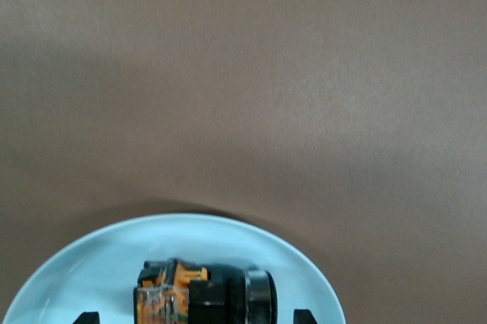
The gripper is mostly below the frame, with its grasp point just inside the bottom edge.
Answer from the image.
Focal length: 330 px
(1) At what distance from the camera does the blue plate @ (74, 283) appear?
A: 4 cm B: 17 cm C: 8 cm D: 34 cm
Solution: B: 17 cm
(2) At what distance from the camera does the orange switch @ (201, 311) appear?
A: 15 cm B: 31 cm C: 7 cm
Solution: A: 15 cm
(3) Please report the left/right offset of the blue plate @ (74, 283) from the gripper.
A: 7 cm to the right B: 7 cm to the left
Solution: B: 7 cm to the left
